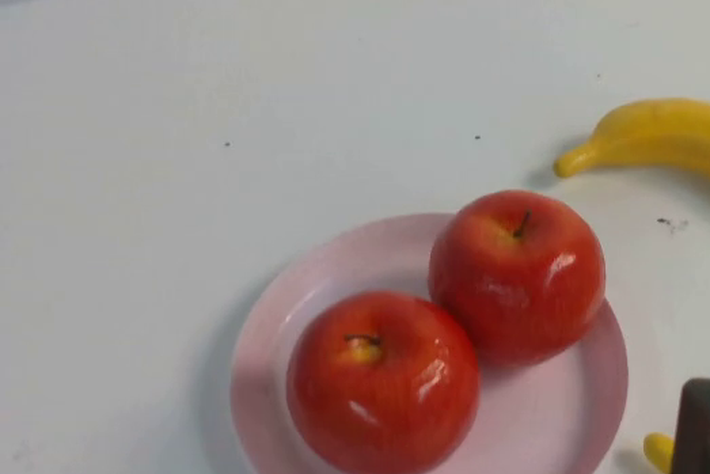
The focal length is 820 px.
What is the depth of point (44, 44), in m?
0.59
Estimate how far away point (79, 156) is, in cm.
51.2
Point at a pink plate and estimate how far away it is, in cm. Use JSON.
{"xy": [540, 435], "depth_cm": 37.3}
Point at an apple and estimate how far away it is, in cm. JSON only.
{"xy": [382, 374], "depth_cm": 31.4}
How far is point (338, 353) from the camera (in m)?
0.32
